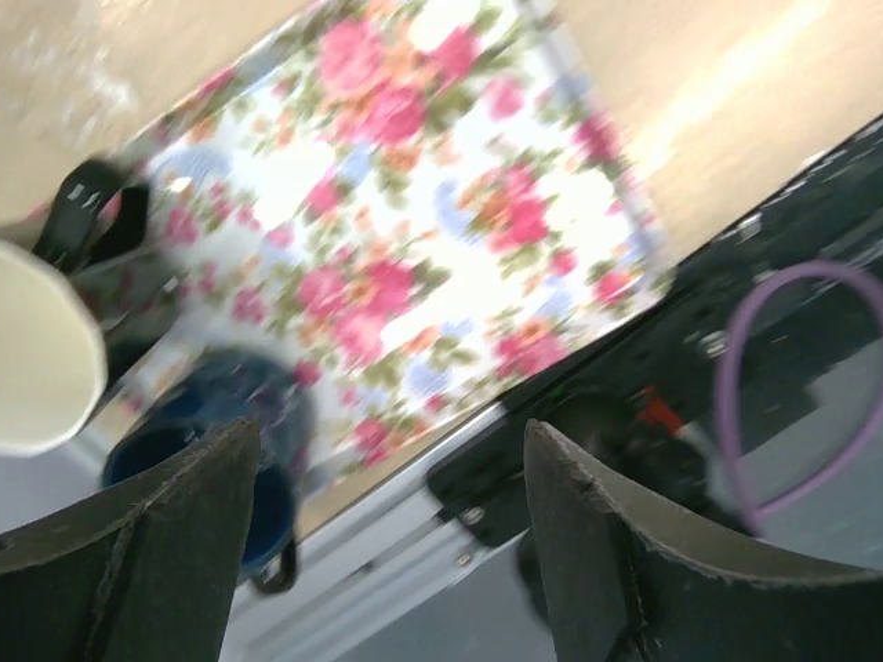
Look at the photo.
Prompt: Is the right half of the image free of the dark blue mug?
Response: Yes.

Prompt: After a horizontal flip of this photo, the dark blue mug would be on which side of the gripper: right or left?
Response: Right.

